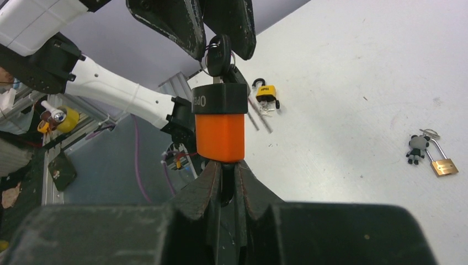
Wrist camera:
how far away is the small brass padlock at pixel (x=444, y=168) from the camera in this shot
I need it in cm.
41.2 centimetres.

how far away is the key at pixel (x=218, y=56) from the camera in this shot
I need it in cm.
13.3 centimetres.

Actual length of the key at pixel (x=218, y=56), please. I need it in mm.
It's about 24 millimetres long.

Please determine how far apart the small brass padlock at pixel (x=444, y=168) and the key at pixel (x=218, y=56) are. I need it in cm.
Just about 48.1 centimetres.

